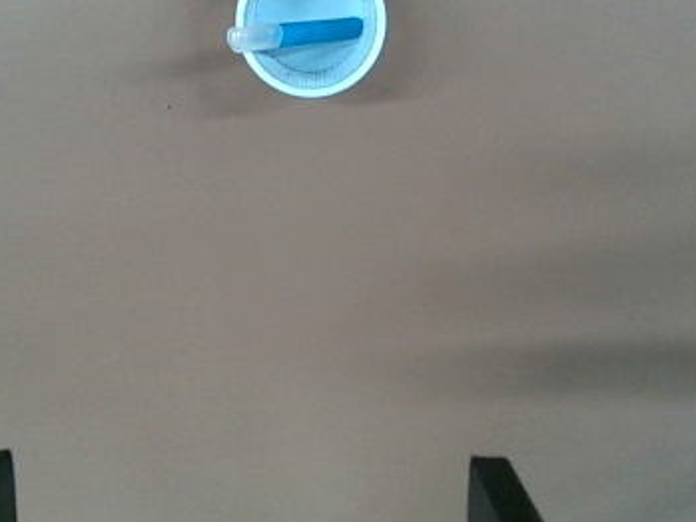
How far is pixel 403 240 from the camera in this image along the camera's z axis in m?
0.600

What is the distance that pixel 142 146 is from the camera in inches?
22.25

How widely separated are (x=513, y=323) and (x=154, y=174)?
0.304m

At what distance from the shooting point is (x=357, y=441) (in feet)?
2.149

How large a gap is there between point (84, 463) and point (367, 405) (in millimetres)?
243

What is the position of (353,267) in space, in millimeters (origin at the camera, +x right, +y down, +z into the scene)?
(4, 5, 605)

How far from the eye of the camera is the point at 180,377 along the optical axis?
2.062 ft

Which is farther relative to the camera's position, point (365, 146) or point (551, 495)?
point (551, 495)

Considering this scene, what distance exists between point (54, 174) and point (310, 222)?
197 millimetres

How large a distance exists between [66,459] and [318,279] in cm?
26.5

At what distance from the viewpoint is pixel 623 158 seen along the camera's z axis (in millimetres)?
588

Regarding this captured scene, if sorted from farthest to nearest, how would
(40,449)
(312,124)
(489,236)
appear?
(40,449) > (489,236) > (312,124)

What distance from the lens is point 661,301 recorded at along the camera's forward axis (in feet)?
2.060

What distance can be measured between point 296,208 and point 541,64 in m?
0.209

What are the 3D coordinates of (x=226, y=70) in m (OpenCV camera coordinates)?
(-0.089, -0.139, 0.550)

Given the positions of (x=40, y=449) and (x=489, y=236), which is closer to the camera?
(x=489, y=236)

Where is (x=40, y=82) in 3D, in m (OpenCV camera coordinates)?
(-0.226, -0.131, 0.545)

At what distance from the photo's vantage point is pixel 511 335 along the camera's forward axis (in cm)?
63.1

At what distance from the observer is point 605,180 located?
59.3 cm

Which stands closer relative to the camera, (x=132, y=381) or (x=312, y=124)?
(x=312, y=124)

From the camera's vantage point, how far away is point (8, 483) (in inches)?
5.83

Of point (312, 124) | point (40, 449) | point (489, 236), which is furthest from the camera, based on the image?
point (40, 449)

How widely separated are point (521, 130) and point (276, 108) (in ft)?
0.600
